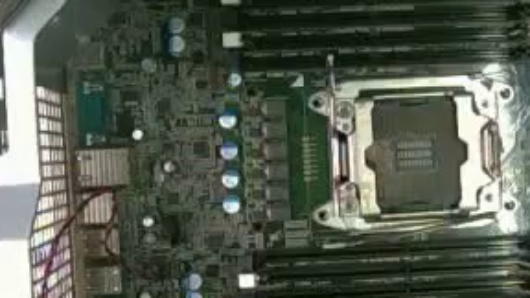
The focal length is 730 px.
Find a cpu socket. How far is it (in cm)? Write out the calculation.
Pixel: (416, 142)
Endpoints: (331, 155), (499, 150)
Span in the image = sqrt((499 - 331)^2 + (155 - 150)^2) = 168 px
Physical span: about 8.4 cm
Distance = focal length * physical span / span in the image = 730 * 8.4 / 168 = 36.5 cm
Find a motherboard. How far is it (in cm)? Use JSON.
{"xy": [396, 192], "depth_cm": 35.9}
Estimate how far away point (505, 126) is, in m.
0.362
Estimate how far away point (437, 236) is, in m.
0.362
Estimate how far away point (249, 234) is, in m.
0.360
